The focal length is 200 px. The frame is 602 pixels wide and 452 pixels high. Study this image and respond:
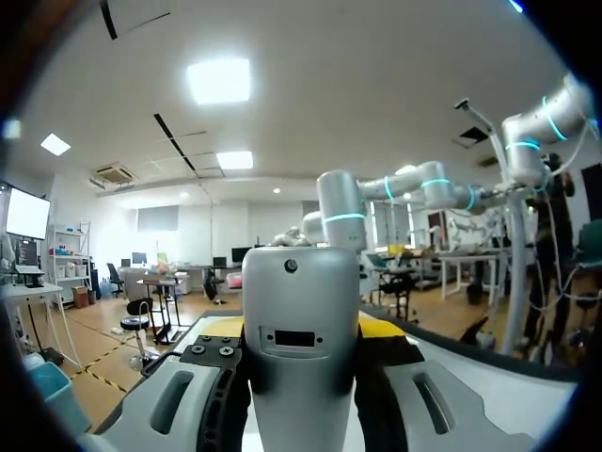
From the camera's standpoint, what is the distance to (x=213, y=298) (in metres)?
3.892

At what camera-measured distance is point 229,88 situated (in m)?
1.491

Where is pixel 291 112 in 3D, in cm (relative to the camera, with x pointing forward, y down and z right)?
(210.0, -146.2, -17.8)

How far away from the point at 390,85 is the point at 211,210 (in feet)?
15.185

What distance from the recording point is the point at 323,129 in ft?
8.203

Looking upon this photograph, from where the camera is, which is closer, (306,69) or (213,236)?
(306,69)

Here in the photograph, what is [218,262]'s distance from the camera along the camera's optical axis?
4381 millimetres

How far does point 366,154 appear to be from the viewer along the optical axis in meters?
3.258

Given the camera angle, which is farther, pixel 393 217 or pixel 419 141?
pixel 393 217

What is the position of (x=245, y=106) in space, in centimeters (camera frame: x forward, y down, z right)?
(188.8, -145.2, -68.9)

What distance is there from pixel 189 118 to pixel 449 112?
10.898ft

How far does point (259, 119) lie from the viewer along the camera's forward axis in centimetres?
215.9

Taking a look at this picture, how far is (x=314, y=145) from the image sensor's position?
2949 millimetres

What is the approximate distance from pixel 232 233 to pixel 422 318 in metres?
4.338

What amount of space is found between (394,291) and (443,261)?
1323mm

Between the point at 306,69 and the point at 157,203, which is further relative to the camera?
the point at 157,203

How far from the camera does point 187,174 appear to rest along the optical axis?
3420mm
